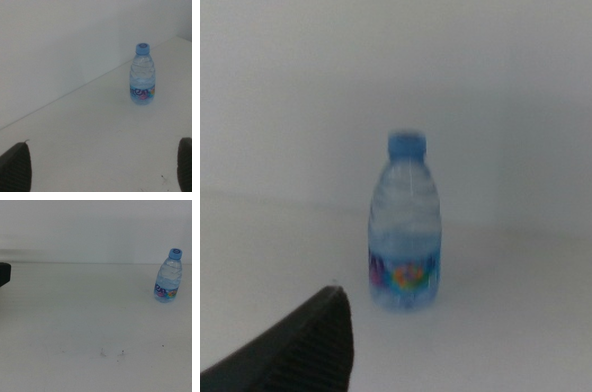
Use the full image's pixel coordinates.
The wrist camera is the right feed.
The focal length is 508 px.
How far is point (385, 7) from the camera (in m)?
0.557
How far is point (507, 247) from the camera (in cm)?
60.3
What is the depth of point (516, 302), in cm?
49.9
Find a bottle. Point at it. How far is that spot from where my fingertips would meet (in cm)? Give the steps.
Where the fingertips would meet: at (504, 329), depth ≈ 11.9 cm
Bottle: at (405, 240), depth ≈ 43.9 cm
Ahead = object depth - fingertip depth = 43.9 - 11.9 = 32.0 cm
Right of the fingertips ≈ -6.6 cm
Down from the fingertips ≈ 1.0 cm
Total distance = sqrt(ahead^2 + right^2 + down^2) = sqrt(32.0^2 + (-6.6)^2 + 1.0^2) = 32.7 cm
